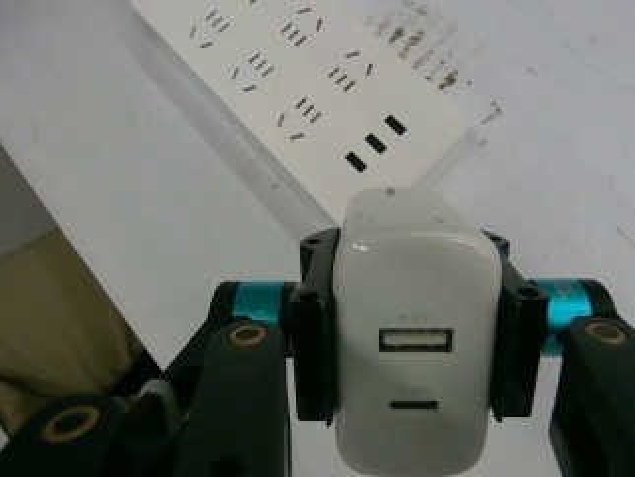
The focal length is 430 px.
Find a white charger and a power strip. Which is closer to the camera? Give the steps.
White charger: at (417, 263), depth ≈ 7.5 cm
Power strip: at (360, 128), depth ≈ 22.7 cm
Comparison: 7.5 < 22.7
Closer to the camera: white charger
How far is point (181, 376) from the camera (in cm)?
6.9
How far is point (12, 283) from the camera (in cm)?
40.8
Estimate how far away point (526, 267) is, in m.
0.23
